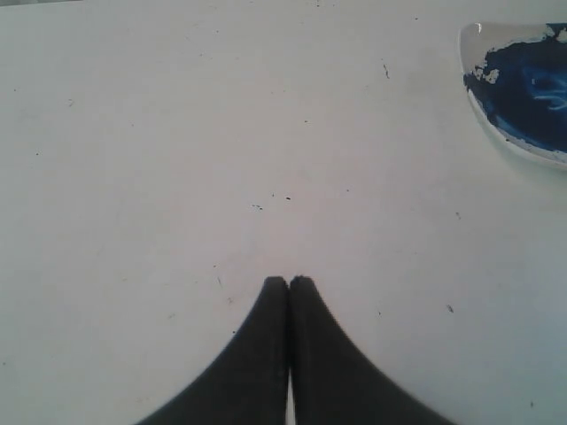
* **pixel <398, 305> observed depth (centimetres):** 24.8
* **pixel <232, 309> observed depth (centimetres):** 25.2
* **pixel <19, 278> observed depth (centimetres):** 27.7
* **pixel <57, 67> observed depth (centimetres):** 47.6
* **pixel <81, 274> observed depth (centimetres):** 27.6
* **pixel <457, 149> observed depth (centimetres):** 34.3
